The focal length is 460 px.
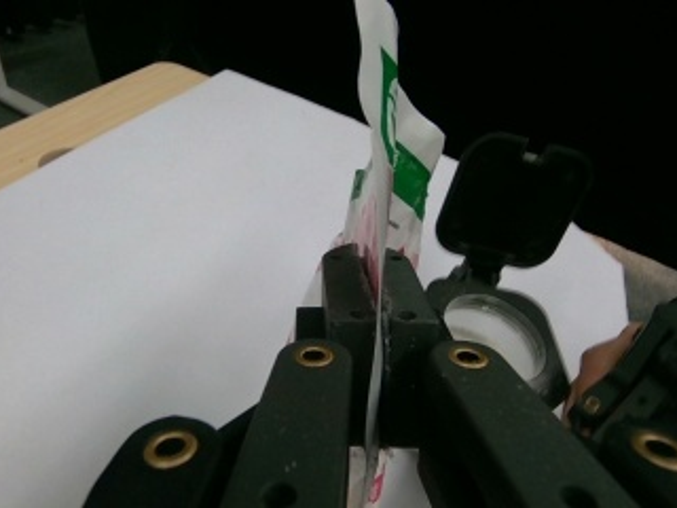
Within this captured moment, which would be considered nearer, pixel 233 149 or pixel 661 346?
pixel 661 346

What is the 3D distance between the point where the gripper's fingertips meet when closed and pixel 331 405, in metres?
0.05

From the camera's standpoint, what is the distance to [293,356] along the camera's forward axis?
0.07 m

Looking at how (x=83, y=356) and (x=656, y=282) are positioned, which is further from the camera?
(x=656, y=282)

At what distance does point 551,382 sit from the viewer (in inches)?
9.29

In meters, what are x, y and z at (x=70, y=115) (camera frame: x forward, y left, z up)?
(0.483, 0.289, 0.150)

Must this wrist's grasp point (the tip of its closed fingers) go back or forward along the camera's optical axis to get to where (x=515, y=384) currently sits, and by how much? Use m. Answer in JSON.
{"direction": "back", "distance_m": 0.047}

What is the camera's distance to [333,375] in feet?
0.22

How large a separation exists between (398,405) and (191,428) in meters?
0.04

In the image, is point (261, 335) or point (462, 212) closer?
point (462, 212)

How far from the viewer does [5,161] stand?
1.344ft

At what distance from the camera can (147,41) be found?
1.42m

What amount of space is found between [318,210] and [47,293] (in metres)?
0.23

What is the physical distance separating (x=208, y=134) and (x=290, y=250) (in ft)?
0.59

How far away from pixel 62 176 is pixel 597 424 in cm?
41.9

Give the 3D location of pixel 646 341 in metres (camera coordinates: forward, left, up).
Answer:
(0.194, -0.128, -0.037)

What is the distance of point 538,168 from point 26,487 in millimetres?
312

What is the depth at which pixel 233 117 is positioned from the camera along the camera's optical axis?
1.670 feet

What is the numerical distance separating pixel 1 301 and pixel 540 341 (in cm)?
33.5

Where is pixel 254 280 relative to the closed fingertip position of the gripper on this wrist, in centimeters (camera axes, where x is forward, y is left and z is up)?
(23.6, 6.9, -1.3)

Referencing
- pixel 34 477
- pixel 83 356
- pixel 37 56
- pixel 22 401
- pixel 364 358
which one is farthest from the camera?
pixel 37 56

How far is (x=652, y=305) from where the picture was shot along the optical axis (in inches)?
58.56

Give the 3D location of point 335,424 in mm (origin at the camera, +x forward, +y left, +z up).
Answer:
(58, 0, -22)

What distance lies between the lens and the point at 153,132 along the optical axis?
458mm

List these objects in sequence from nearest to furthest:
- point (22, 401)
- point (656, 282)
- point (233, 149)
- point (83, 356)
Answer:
point (22, 401), point (83, 356), point (233, 149), point (656, 282)

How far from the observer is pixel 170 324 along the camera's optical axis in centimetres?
30.7

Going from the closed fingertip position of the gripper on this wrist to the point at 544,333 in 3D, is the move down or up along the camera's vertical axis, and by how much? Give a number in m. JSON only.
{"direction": "down", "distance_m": 0.037}
